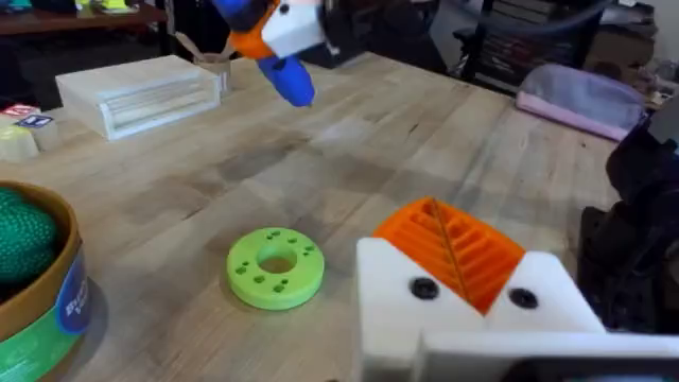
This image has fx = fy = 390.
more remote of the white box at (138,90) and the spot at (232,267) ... the white box at (138,90)
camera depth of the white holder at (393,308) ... 10.7 cm
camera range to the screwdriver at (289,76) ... 40.4 cm
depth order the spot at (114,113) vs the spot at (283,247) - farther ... the spot at (114,113)
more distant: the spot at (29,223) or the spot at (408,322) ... the spot at (29,223)
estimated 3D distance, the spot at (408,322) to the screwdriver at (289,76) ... 34.7 cm
